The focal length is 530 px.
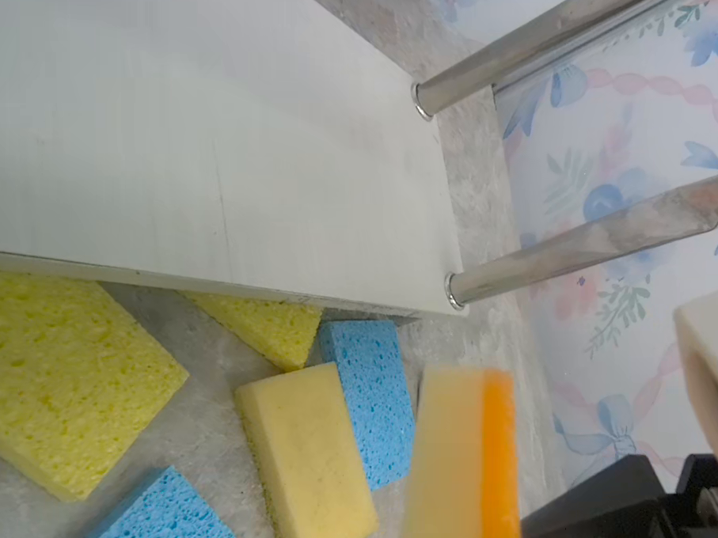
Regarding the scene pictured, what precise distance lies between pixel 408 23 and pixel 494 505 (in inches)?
25.35

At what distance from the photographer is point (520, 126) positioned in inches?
33.78

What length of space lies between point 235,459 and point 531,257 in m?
0.24

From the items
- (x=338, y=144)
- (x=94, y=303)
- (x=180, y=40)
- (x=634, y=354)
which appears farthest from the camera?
(x=634, y=354)

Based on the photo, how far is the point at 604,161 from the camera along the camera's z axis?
29.67 inches

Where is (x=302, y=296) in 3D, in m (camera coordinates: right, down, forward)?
(-0.029, 0.016, 0.321)

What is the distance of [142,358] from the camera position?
29.3cm

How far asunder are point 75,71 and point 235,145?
0.07 metres

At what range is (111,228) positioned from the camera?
0.825 ft

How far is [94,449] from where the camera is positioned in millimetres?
264

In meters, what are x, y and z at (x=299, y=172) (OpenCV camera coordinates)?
(-0.030, -0.051, 0.345)

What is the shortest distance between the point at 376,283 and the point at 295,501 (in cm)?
13.9

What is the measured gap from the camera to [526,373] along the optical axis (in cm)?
65.5

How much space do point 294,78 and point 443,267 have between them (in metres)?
0.17

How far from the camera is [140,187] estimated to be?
267 mm

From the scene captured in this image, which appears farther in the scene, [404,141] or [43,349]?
[404,141]

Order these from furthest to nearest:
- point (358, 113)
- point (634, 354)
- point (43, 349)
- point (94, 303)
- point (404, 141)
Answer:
point (634, 354)
point (404, 141)
point (358, 113)
point (94, 303)
point (43, 349)

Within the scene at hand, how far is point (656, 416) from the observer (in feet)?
2.10

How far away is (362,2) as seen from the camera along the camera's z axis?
588mm

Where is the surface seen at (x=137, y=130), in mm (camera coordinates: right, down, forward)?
(-91, -54, 275)

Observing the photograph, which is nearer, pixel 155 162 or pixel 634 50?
pixel 155 162

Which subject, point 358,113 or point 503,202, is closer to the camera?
point 358,113

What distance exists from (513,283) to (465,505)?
330mm
